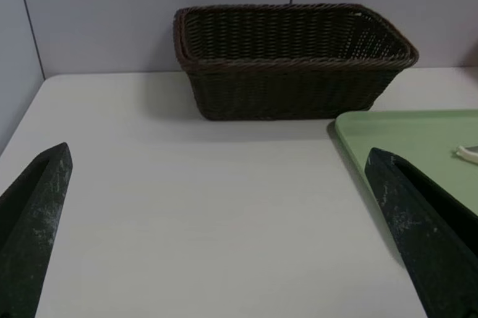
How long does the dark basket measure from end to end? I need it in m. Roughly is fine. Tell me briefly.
Maybe 0.27 meters.
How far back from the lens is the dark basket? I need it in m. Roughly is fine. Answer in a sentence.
It's about 0.46 meters away.
